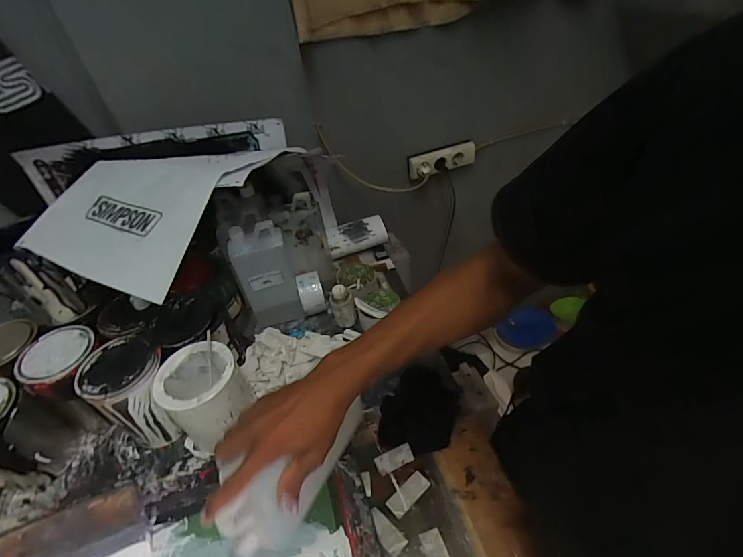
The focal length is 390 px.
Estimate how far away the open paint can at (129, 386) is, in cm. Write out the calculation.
Edge pixels: (86, 358), (182, 434)
Real size: about 19.0 cm
Size in pixels = sqrt((182 - 86)^2 + (434 - 358)^2) = 122 px
Depth = focal length * real size / size in pixels = 390 * 19.0 / 122 = 60.7 cm
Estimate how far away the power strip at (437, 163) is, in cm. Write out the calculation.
Edge pixels: (408, 170), (475, 151)
Real size: about 19.7 cm
Size in pixels = sqrt((475 - 408)^2 + (170 - 151)^2) = 70 px
Depth = focal length * real size / size in pixels = 390 * 19.7 / 70 = 109.8 cm
